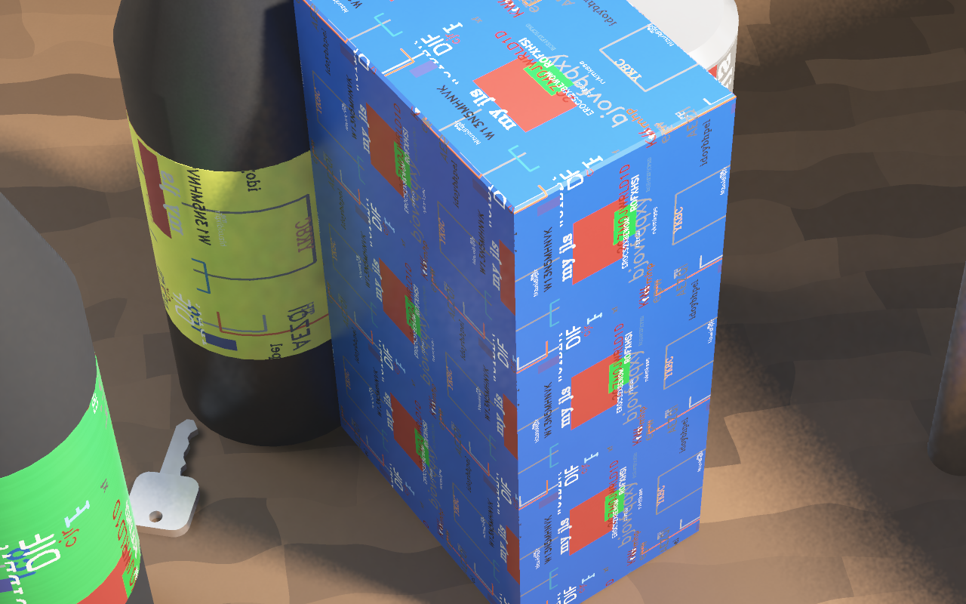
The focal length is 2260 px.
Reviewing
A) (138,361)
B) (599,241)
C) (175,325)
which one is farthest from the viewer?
(138,361)

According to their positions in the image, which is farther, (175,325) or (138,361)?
(138,361)

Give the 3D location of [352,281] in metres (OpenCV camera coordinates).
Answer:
(-0.035, -0.005, 0.599)

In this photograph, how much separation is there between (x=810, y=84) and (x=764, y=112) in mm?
21

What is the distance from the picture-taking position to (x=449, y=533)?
62.7 centimetres

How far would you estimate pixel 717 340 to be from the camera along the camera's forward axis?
2.250 feet

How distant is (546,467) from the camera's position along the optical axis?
56.6 centimetres

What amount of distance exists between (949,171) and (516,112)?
0.265m

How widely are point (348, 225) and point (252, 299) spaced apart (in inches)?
1.83

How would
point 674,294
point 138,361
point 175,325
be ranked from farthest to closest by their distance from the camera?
1. point 138,361
2. point 175,325
3. point 674,294

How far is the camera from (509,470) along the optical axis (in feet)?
1.849

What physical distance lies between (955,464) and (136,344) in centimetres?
24.7

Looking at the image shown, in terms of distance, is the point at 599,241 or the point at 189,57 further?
the point at 189,57

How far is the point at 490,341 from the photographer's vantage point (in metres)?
0.534

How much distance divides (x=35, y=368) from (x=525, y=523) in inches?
5.55

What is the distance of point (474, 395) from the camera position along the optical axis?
0.560 metres

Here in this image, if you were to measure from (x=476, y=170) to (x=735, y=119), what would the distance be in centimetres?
26.7

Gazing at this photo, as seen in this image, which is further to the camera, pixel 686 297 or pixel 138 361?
pixel 138 361

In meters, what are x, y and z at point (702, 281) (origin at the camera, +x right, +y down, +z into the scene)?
(0.054, -0.005, 0.554)

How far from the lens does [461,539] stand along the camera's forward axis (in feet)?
2.034

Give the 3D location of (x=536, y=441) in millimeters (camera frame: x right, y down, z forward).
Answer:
(13, 34, 555)

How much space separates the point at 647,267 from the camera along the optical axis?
1.755 ft

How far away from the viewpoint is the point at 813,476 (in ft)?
2.137
